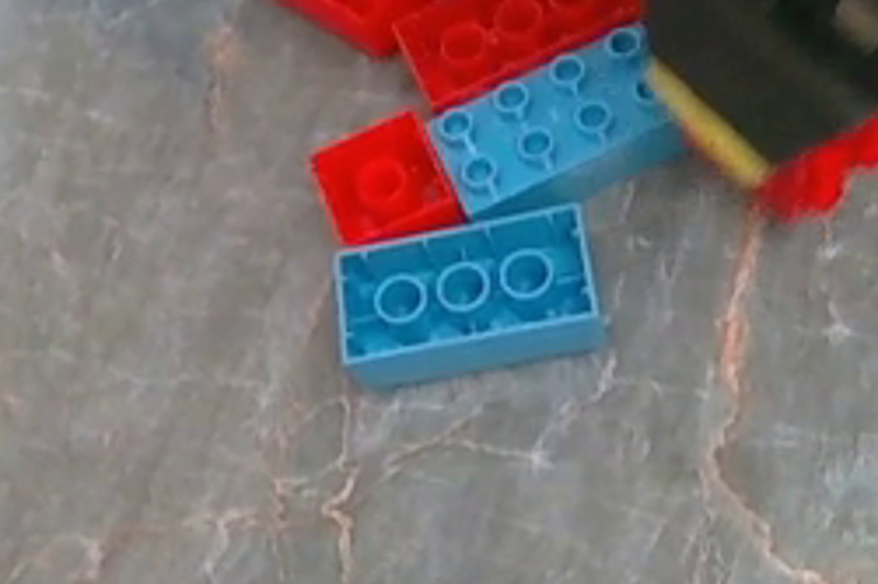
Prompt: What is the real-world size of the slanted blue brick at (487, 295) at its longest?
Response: Around 6.5 cm.

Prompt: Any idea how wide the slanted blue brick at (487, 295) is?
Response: Around 3.7 cm.

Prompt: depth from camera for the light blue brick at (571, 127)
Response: Around 35.5 cm.

